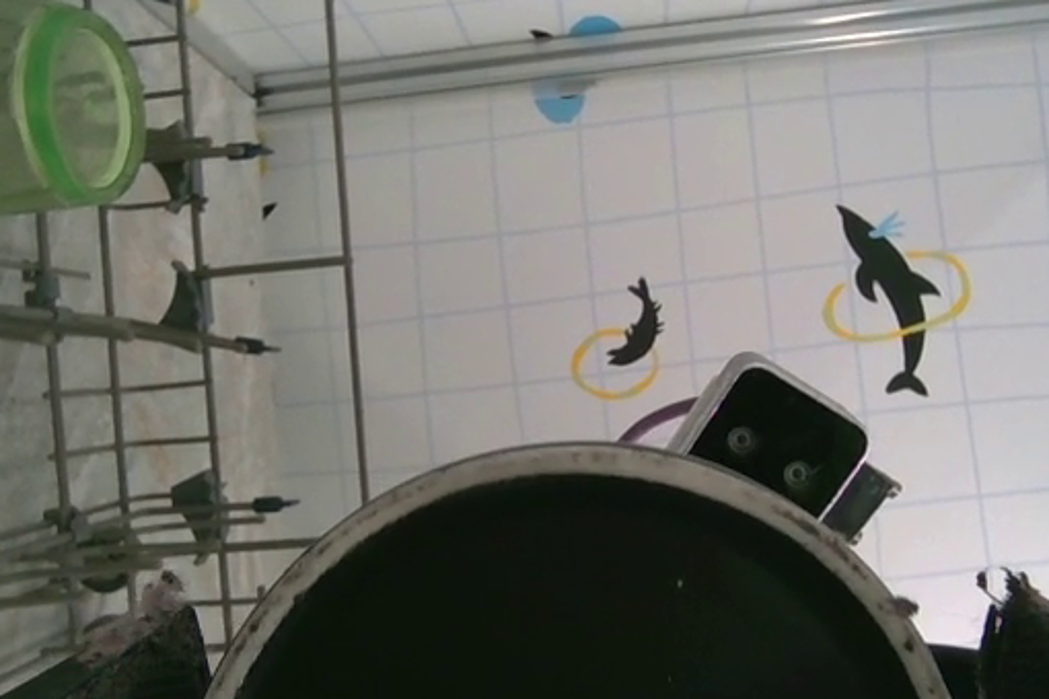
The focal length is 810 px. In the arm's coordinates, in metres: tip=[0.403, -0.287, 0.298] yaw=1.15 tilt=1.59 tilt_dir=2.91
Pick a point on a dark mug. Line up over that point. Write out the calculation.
Dark mug: at (576, 691)
Going straight down, the gripper lands at: (463, 656)
Error right in the image ≈ 0.001 m
Error up in the image ≈ -0.007 m
Image right, in the arm's axes = (cos(yaw), sin(yaw)) = (cos(1.15), sin(1.15)) = (0.408, 0.913)
Image up, in the arm's axes = (-sin(yaw), cos(yaw)) = (-0.913, 0.408)
Move = error right * image right + error up * image up = 0.001 * (0.408, 0.913) + (-0.007) * (-0.913, 0.408) = (0.007, -0.002) m
Target = tip + move = (0.403, -0.287) + (0.007, -0.002) = (0.410, -0.289) m
Length of the move = sqrt(0.007^2 + (-0.002)^2) = 0.007 m
Lined up already (within 0.02 m)? 0.007 < 0.02, so yes
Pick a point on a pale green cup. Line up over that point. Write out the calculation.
Pale green cup: at (29, 95)
Going straight down, the gripper lands at: (463, 656)
Error right in the image ≈ -0.088 m
Error up in the image ≈ 0.167 m
Image right, in the arm's axes = (cos(yaw), sin(yaw)) = (cos(1.15), sin(1.15)) = (0.408, 0.913)
Image up, in the arm's axes = (-sin(yaw), cos(yaw)) = (-0.913, 0.408)
Move = error right * image right + error up * image up = -0.088 * (0.408, 0.913) + 0.167 * (-0.913, 0.408) = (-0.188, -0.012) m
Target = tip + move = (0.403, -0.287) + (-0.188, -0.012) = (0.215, -0.299) m
Length of the move = sqrt((-0.188)^2 + (-0.012)^2) = 0.188 m
Lined up already (within 0.02 m)? 0.188 >= 0.02, so no
